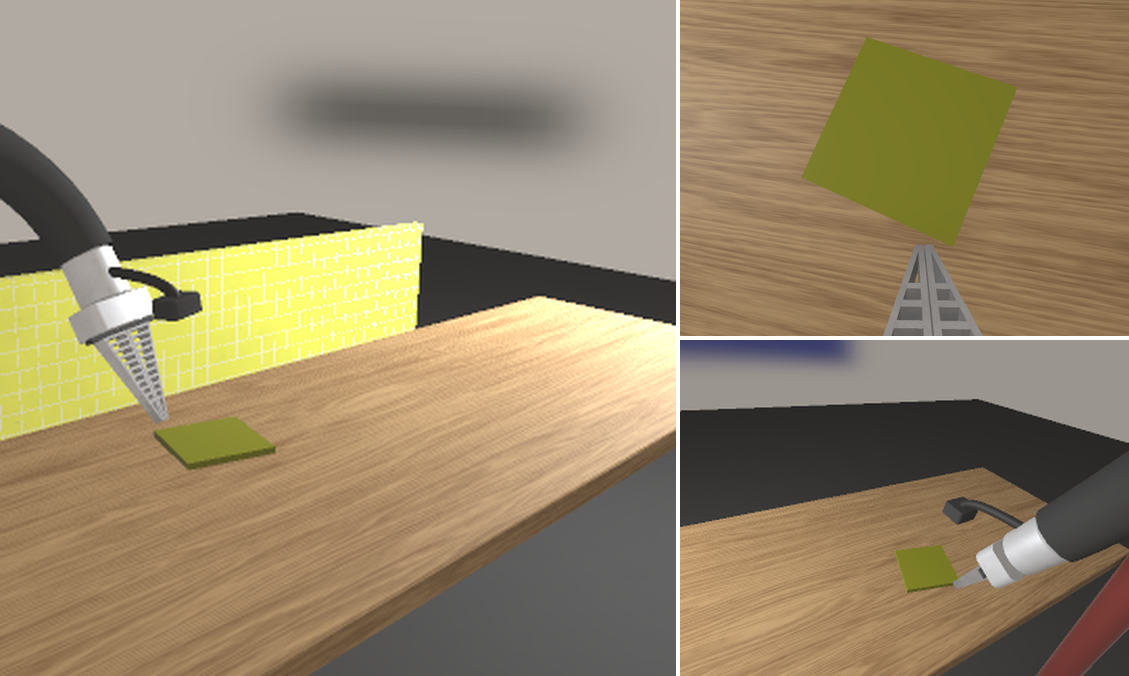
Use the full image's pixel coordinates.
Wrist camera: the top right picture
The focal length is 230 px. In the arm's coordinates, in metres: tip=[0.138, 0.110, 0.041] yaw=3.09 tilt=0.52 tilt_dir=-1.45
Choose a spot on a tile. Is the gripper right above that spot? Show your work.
Tile: pixel (910, 138)
Spot straight below the gripper: (924, 248)
Offset right in the picture ≈ -0.009 m
Offset up in the picture ≈ 0.072 m
Picture right, in the arm's axes = (cos(yaw), sin(yaw)) = (cos(3.09), sin(3.09)) = (-0.999, 0.052)
Picture up, in the arm's axes = (-sin(yaw), cos(yaw)) = (-0.052, -0.999)
Move = offset right × picture right + offset up × picture up = -0.009 × (-0.999, 0.052) + 0.072 × (-0.052, -0.999) = (0.005, -0.072) m
Target = tip + move = (0.138, 0.110) + (0.005, -0.072) = (0.143, 0.038) m
Distance to move = √(0.005² + (-0.072)²) = 0.072 m
Lined up (within 0.02 m)? 0.072 ≥ 0.02, so no
